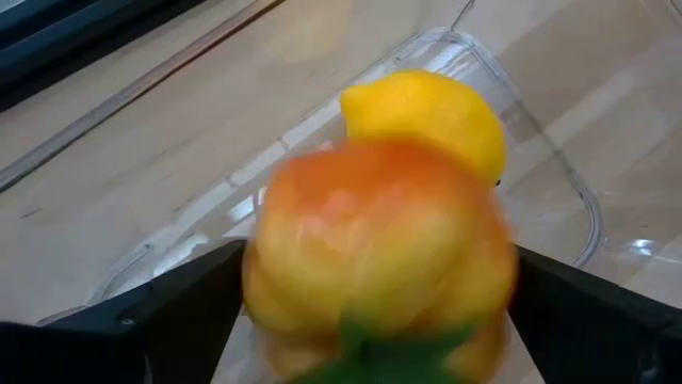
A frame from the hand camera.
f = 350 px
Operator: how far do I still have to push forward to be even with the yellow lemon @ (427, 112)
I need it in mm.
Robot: 28
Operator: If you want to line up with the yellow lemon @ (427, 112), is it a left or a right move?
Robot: right
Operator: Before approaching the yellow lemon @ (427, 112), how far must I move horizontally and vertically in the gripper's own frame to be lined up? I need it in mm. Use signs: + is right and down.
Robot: (19, -41)
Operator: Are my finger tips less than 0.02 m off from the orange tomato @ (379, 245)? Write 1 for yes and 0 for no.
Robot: 0
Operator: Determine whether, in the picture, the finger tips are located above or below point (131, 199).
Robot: below
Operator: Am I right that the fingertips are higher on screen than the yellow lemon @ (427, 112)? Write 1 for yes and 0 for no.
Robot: 0
